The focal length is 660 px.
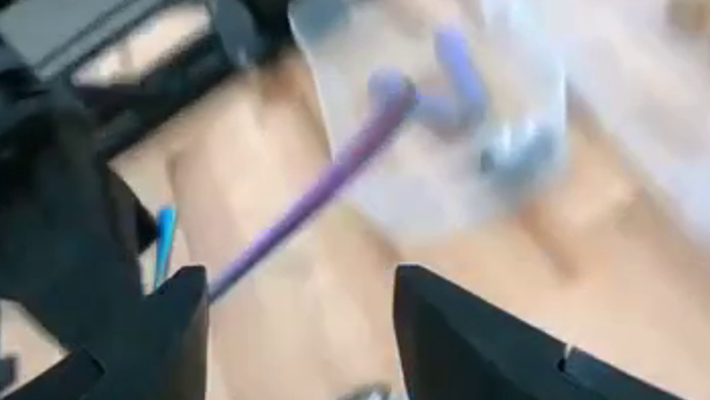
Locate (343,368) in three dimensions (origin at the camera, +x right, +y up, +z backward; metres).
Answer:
(-0.008, -0.102, -0.408)

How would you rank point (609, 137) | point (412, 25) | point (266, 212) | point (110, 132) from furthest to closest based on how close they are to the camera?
point (110, 132), point (412, 25), point (266, 212), point (609, 137)

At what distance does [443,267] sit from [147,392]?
0.37 meters

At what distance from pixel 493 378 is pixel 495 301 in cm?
32.8

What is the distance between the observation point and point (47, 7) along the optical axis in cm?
88.8

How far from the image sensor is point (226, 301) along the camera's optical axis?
0.47 meters

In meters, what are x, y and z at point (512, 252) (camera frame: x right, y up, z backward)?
(0.091, -0.031, -0.412)

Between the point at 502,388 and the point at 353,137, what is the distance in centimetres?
44.2

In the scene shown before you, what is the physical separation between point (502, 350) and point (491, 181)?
0.37 m

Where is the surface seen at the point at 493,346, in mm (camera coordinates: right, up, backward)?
(16, -17, -80)

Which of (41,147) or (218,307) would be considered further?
(218,307)

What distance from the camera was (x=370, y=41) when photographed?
0.57 meters

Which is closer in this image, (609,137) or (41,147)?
(41,147)

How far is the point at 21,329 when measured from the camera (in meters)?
0.54

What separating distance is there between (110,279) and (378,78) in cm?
38.8

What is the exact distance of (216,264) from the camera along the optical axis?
49.3 cm

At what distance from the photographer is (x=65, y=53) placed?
78.5 centimetres

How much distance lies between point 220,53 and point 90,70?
0.22m

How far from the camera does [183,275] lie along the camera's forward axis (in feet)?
0.32

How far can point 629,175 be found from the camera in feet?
1.35

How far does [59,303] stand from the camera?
17.2 cm

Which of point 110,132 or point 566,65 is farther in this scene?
point 110,132

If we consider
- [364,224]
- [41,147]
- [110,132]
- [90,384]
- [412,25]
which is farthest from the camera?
[110,132]
